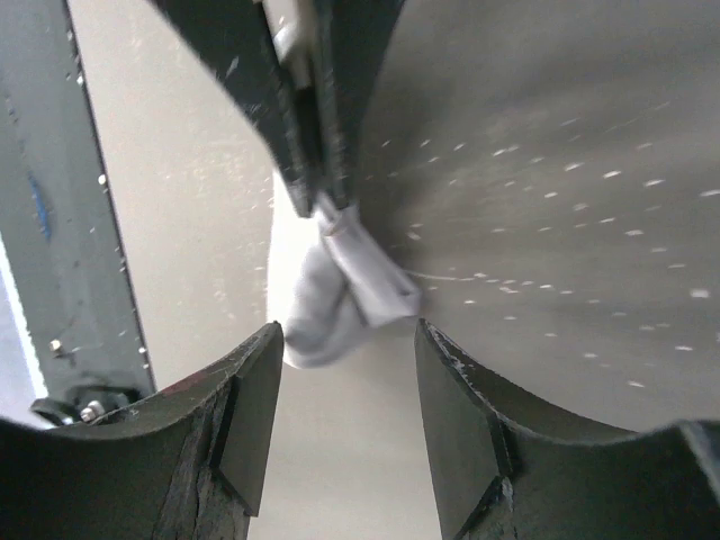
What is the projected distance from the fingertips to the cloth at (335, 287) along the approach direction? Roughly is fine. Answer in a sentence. The remaining forward travel before the fingers are even with the cloth at (335, 287) is 2 cm.
